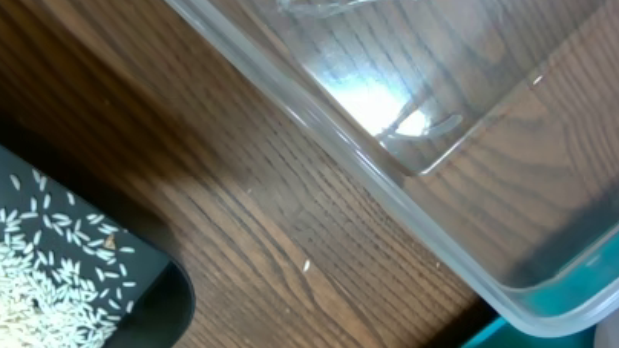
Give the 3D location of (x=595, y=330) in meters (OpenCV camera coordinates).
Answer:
(0.152, 0.084, 0.272)

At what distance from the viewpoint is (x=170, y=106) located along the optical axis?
0.639 feet

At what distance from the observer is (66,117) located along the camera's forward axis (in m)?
0.187

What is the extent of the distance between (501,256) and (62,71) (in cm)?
21.5

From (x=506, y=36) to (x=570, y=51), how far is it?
0.032 meters

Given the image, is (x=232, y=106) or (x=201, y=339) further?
(x=201, y=339)

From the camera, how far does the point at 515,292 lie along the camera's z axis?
0.257 m

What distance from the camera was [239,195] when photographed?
21.2 cm

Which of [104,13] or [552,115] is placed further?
[552,115]

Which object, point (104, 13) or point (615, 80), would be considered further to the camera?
point (615, 80)

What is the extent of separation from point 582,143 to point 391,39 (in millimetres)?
107

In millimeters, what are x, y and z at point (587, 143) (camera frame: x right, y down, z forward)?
(127, -14, 241)

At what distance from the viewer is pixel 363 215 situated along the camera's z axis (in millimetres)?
228

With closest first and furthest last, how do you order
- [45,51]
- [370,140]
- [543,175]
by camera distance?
[45,51] → [370,140] → [543,175]

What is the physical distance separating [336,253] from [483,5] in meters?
0.121

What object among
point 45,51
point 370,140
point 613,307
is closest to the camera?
point 613,307

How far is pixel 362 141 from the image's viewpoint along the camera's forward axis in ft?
0.708

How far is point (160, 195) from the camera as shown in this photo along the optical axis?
0.671 ft

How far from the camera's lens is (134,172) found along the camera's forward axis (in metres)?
0.199

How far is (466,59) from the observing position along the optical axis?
0.215 meters

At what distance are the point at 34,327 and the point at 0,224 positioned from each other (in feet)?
0.161

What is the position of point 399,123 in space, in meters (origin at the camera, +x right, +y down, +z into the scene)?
(0.037, -0.021, 0.217)

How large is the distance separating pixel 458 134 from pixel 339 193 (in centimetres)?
5.8
